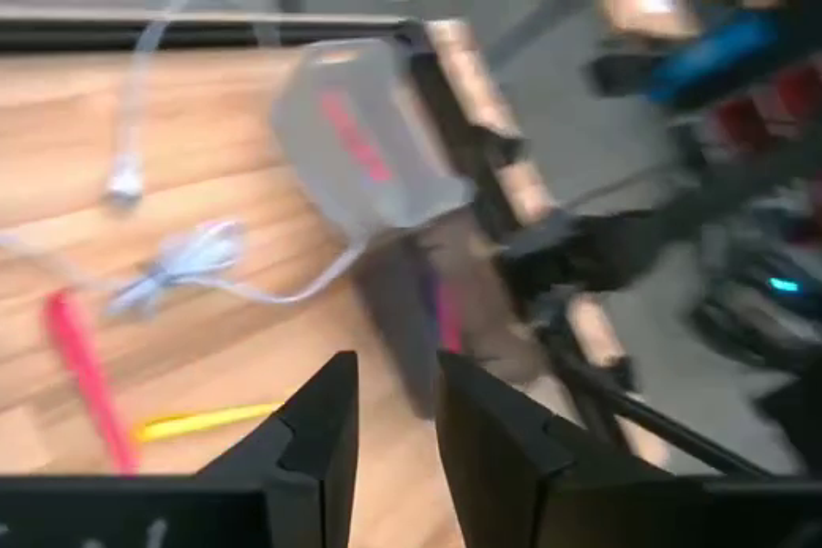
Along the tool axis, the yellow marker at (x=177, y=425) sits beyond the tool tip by 22.2cm.
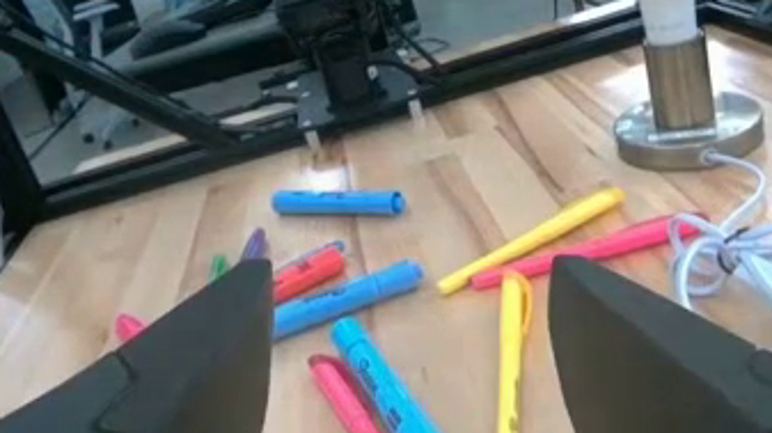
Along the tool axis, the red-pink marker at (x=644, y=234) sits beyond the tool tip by 28.4cm.
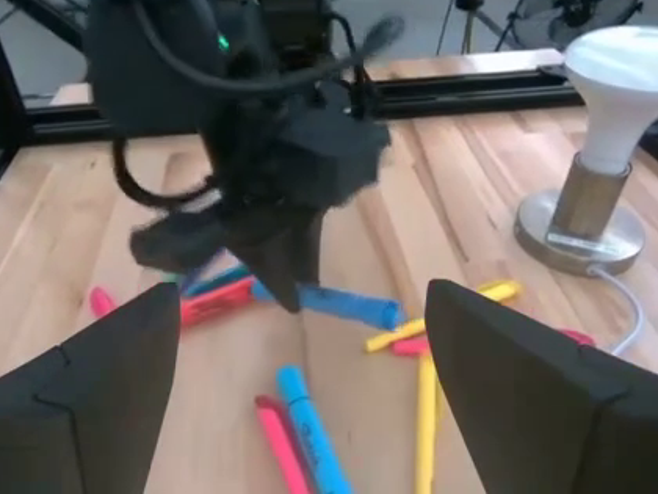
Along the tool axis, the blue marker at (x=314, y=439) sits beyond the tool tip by 14.1cm.
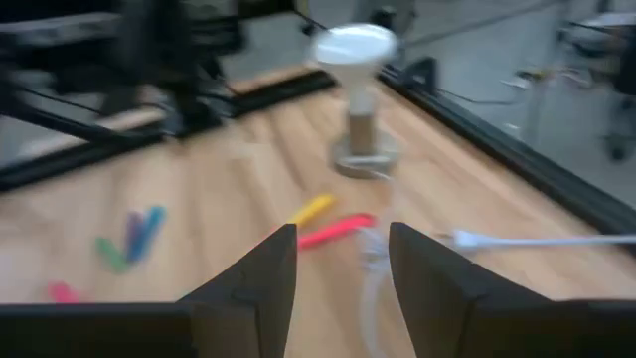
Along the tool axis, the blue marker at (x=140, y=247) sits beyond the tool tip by 25.3cm.
